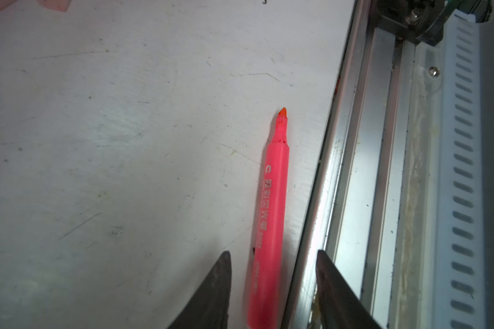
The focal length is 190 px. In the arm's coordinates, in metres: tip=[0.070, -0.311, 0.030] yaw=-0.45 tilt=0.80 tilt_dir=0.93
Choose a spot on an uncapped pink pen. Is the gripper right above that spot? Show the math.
Uncapped pink pen: pixel (272, 198)
Going straight down, the gripper lands at: (272, 261)
Gap right in the image ≈ 0.000 m
Gap up in the image ≈ 0.029 m
Image right, in the arm's axes = (cos(yaw), sin(yaw)) = (cos(-0.45), sin(-0.45)) = (0.900, -0.435)
Image up, in the arm's axes = (-sin(yaw), cos(yaw)) = (0.435, 0.900)
Move = gap right × image right + gap up × image up = 0.000 × (0.900, -0.435) + 0.029 × (0.435, 0.900) = (0.013, 0.026) m
New position = tip + move = (0.070, -0.311) + (0.013, 0.026) = (0.083, -0.285) m
Distance to move = √(0.013² + 0.026²) = 0.029 m
Lined up (within 0.02 m)? 0.029 ≥ 0.02, so no
